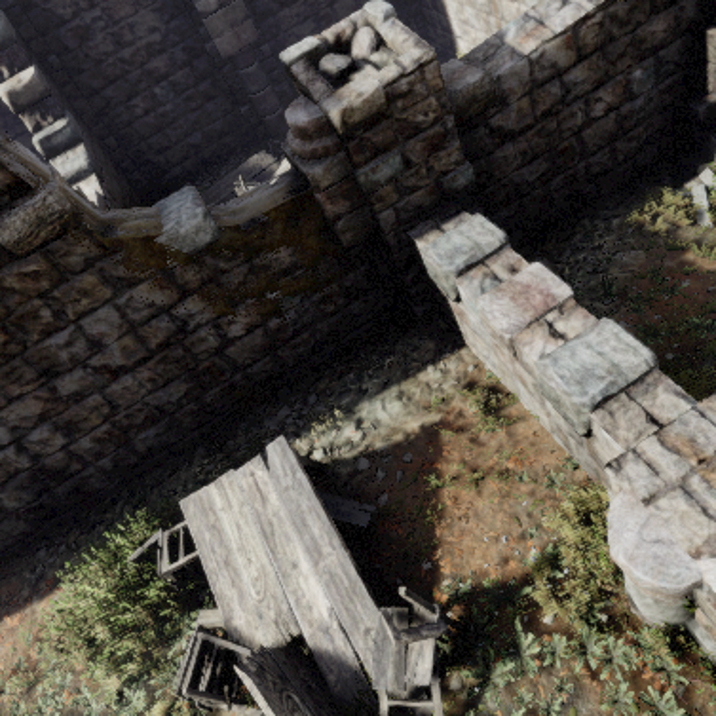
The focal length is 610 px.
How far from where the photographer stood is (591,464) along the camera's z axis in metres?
5.86

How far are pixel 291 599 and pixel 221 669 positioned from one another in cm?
102

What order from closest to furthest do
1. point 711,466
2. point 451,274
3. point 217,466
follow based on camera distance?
point 711,466
point 451,274
point 217,466

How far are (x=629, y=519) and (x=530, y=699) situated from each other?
6.16ft

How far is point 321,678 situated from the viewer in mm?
5888

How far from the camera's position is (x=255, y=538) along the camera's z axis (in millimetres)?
6467

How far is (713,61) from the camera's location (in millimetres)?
7880

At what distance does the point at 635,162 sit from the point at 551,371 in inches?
209

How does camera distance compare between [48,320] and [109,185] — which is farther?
[109,185]

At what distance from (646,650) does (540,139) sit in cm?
611

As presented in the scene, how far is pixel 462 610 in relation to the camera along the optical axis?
5809 millimetres

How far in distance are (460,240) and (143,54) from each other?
35.6 feet

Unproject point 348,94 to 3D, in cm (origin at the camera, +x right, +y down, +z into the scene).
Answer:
(-8, -281, 635)

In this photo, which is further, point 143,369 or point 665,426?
point 143,369

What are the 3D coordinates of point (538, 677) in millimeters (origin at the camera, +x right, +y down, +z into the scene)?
(1545, 2690, 5180)

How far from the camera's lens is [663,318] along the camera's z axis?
7.14m

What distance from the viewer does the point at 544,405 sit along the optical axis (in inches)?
245

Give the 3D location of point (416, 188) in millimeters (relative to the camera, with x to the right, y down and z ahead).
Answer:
(736, -2061, 7257)

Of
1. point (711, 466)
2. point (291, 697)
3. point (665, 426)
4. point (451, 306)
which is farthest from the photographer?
point (451, 306)

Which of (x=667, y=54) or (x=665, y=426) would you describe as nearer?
(x=665, y=426)

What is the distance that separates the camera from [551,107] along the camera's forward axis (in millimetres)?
7661

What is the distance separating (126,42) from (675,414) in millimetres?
13956

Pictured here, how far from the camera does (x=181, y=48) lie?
14101 mm
